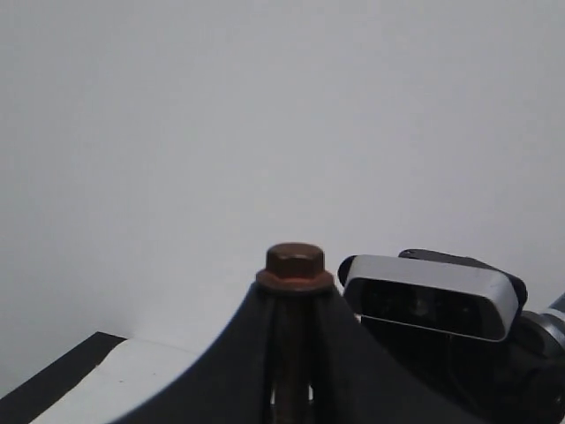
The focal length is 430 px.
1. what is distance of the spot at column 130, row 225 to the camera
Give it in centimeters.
71 centimeters
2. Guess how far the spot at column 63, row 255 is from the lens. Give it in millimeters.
762 millimeters
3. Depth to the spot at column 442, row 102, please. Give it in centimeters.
56 centimeters
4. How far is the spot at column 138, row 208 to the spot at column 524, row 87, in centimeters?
57 centimeters
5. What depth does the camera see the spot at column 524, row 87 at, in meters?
0.53 meters
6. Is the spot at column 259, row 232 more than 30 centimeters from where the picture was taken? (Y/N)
Y
